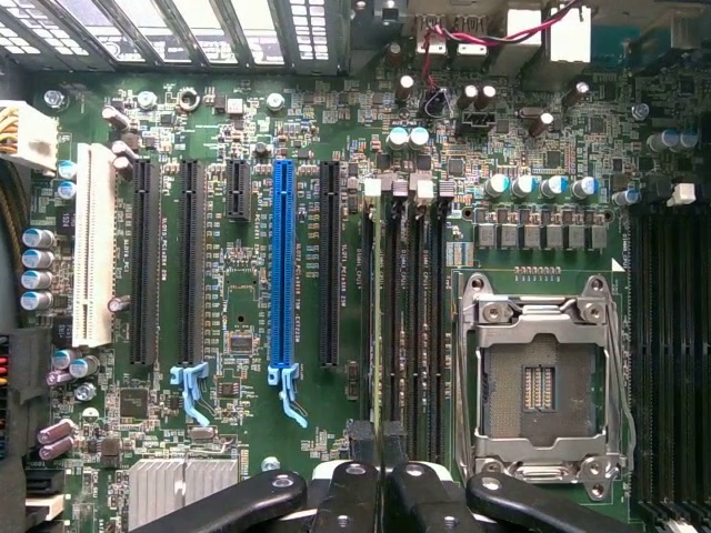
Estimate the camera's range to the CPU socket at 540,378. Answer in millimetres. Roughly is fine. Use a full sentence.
From where the picture was taken, the CPU socket at 540,378 is about 200 millimeters away.
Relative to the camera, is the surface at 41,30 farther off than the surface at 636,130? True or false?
False.
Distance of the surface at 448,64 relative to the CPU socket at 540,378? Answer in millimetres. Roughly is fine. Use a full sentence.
The CPU socket at 540,378 and the surface at 448,64 sit about 150 millimeters from each other.
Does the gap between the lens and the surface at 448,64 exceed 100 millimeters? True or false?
True.
